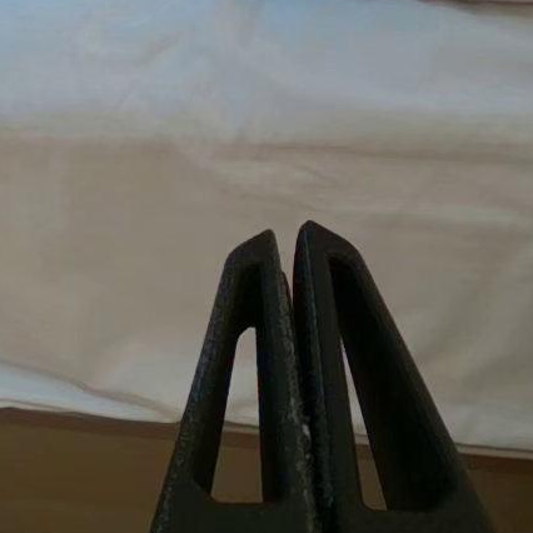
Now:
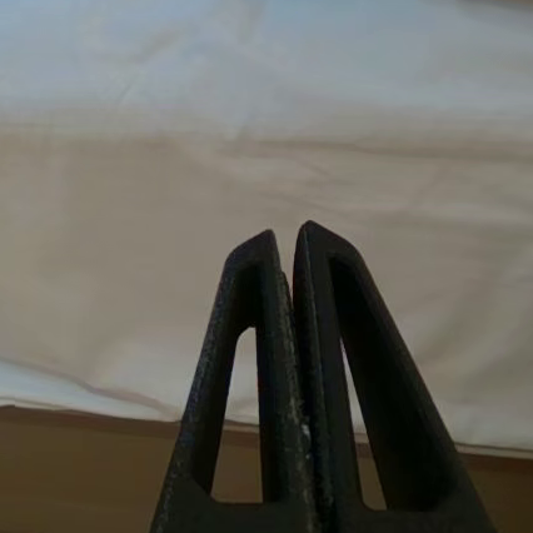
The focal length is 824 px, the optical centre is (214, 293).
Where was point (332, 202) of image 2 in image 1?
[328, 204]
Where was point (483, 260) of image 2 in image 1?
[478, 261]
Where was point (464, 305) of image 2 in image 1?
[460, 306]
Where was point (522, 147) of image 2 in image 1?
[516, 148]
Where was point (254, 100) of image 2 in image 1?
[251, 104]
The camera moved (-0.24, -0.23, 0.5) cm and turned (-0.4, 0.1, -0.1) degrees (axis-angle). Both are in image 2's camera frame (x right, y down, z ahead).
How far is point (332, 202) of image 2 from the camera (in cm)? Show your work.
Match in image 1: (328, 204)
Lens distortion: small
Without the rotation = (328, 204) rotated by (0.4, -0.1, 0.1) degrees = (327, 198)
Disparity in x = 327 − 332 = -5 px, too small to triangulate
Depth by eye ≈ 49.6 cm
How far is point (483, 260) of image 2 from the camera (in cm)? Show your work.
Match in image 1: (478, 261)
Lens distortion: small
Without the rotation = (478, 261) rotated by (0.4, -0.1, 0.1) degrees = (477, 256)
Disparity in x = 477 − 483 = -6 px, too small to triangulate
Depth by eye ≈ 49.4 cm
